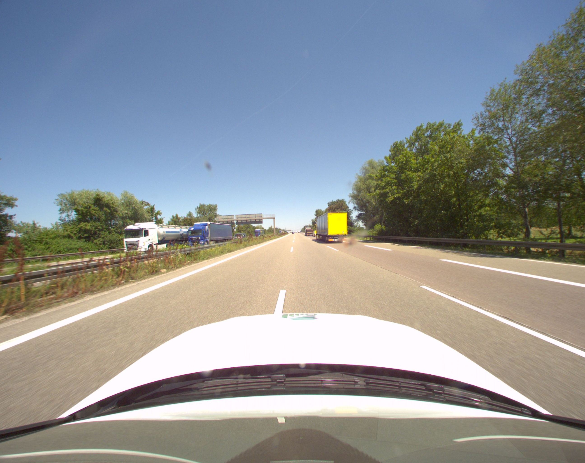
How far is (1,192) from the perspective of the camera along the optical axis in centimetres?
2397

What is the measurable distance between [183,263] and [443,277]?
1202 centimetres

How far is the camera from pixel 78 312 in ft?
14.9

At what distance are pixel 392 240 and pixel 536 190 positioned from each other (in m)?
18.2

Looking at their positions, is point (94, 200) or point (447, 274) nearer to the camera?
point (447, 274)

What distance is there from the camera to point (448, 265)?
904 cm

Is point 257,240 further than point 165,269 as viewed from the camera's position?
Yes

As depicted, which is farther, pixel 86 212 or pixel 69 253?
pixel 86 212

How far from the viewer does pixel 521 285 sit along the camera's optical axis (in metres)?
5.61

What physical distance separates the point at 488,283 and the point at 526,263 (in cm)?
538

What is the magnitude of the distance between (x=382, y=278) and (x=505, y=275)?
3.97 m

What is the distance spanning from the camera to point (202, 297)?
17.5 ft

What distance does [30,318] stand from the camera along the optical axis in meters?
4.29

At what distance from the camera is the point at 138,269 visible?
878 cm

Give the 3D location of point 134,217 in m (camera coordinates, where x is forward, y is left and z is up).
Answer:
(40.24, 29.75, 2.37)

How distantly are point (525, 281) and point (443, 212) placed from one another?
15.0 m

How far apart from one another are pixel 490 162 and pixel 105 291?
21.5m

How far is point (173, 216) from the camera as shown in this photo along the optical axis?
54.1 m

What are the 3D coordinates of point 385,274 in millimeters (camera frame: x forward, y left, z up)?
(7562, -3078, -1495)

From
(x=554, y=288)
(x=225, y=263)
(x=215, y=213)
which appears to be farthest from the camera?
(x=215, y=213)

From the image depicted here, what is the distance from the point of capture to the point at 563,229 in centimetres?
1297

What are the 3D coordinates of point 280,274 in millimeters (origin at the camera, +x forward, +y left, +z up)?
(8075, 603, -1610)

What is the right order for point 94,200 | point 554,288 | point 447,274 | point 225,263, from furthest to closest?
point 94,200
point 225,263
point 447,274
point 554,288
